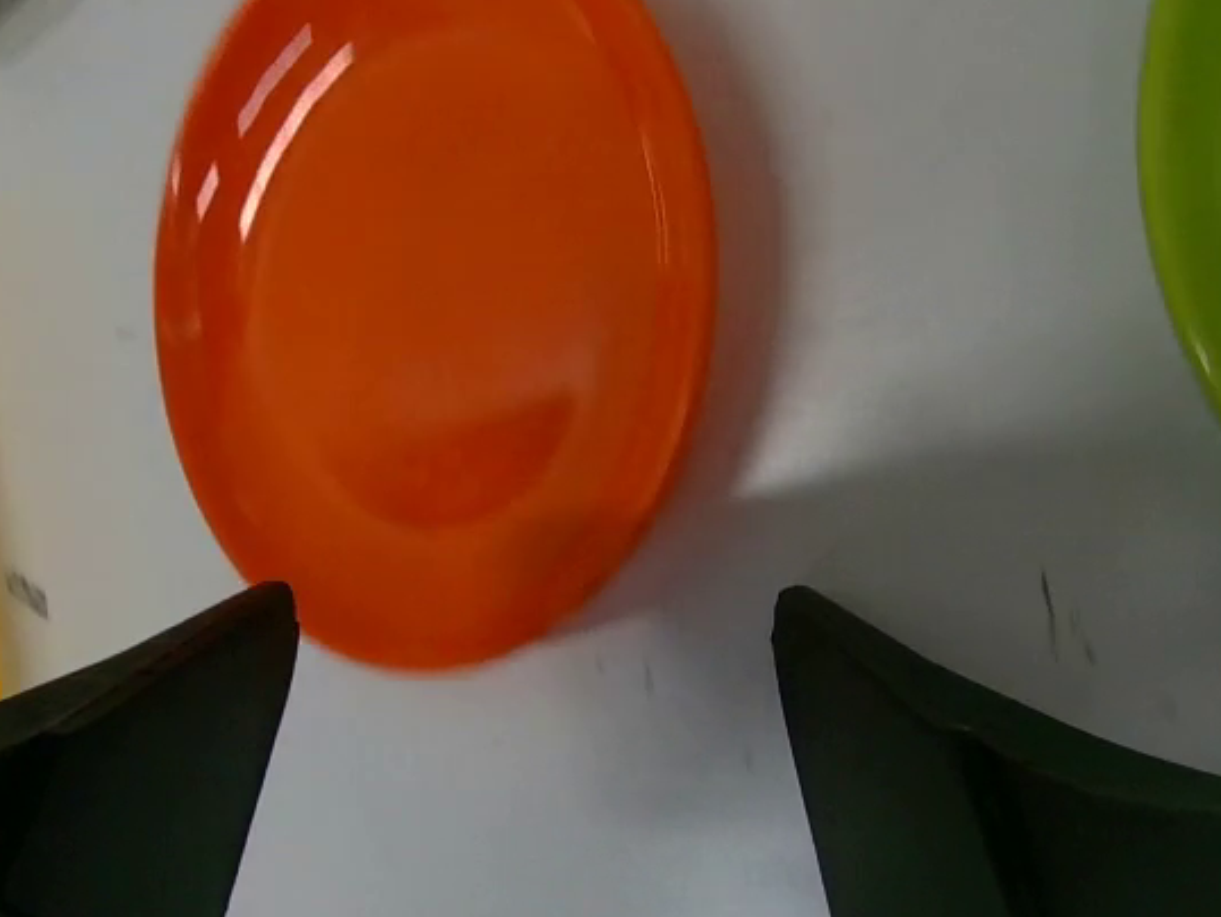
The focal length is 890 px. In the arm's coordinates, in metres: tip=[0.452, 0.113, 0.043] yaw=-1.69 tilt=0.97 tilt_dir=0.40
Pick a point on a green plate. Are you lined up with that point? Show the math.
Green plate: pixel (1217, 205)
Going straight down, the gripper lands at: (571, 597)
Offset right in the image ≈ 0.091 m
Offset up in the image ≈ 0.056 m
Image right, in the arm's axes = (cos(yaw), sin(yaw)) = (cos(-1.69), sin(-1.69)) = (-0.119, -0.993)
Image up, in the arm's axes = (-sin(yaw), cos(yaw)) = (0.993, -0.119)
Move = offset right × image right + offset up × image up = 0.091 × (-0.119, -0.993) + 0.056 × (0.993, -0.119) = (0.045, -0.097) m
Goal = tip + move = (0.452, 0.113) + (0.045, -0.097) = (0.497, 0.016) m
Length of the move = √(0.045² + (-0.097)²) = 0.107 m
Lined up (within 0.02 m)? 0.107 ≥ 0.02, so no
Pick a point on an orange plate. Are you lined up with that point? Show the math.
Orange plate: pixel (434, 296)
Going straight down, the gripper lands at: (571, 597)
Offset right in the image ≈ -0.041 m
Offset up in the image ≈ 0.058 m
Image right, in the arm's axes = (cos(yaw), sin(yaw)) = (cos(-1.69), sin(-1.69)) = (-0.119, -0.993)
Image up, in the arm's axes = (-sin(yaw), cos(yaw)) = (0.993, -0.119)
Move = offset right × image right + offset up × image up = -0.041 × (-0.119, -0.993) + 0.058 × (0.993, -0.119) = (0.062, 0.034) m
Goal = tip + move = (0.452, 0.113) + (0.062, 0.034) = (0.514, 0.147) m
Length of the move = √(0.062² + 0.034²) = 0.071 m
Lined up (within 0.02 m)? 0.071 ≥ 0.02, so no
